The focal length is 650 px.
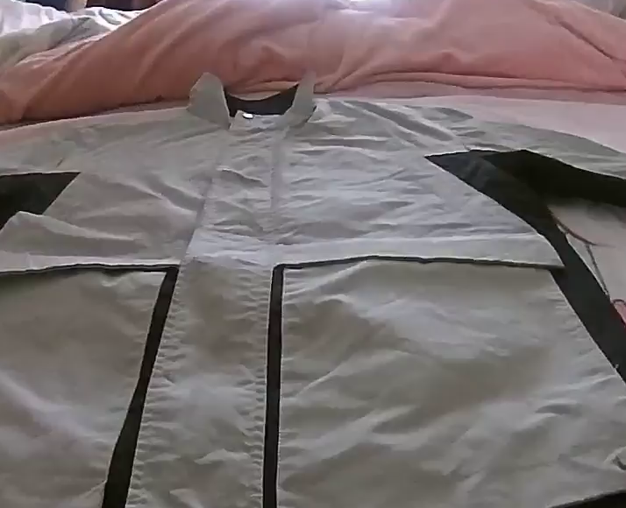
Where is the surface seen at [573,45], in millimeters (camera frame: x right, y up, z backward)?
(439, 383, -1045)

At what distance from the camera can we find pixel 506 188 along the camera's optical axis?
0.564 meters

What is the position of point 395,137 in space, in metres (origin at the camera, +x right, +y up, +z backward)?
(0.087, 0.127, -0.700)

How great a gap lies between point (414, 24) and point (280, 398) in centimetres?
91.9

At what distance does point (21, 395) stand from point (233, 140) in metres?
0.426

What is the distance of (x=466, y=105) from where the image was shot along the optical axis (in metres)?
0.872

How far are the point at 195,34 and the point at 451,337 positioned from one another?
798 mm

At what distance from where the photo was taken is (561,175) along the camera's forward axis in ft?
1.907

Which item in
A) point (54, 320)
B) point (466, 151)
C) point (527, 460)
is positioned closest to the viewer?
point (527, 460)

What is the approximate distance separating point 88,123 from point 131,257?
0.473 m

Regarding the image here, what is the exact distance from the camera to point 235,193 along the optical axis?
579 millimetres

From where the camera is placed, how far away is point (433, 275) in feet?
1.421

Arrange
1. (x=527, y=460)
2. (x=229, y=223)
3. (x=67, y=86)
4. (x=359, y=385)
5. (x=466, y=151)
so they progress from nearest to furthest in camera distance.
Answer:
(x=527, y=460) → (x=359, y=385) → (x=229, y=223) → (x=466, y=151) → (x=67, y=86)

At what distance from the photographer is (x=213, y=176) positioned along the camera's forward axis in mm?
627

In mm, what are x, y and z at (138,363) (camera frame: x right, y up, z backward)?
(-101, -60, -362)

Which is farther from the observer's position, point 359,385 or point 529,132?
point 529,132

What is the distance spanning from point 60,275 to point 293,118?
39.0cm

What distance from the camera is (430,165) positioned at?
62.9 cm

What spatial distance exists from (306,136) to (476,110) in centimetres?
26.8

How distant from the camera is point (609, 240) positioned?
51.1 cm

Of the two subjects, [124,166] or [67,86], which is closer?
[124,166]

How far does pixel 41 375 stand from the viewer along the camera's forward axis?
1.184 feet

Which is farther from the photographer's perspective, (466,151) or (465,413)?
(466,151)
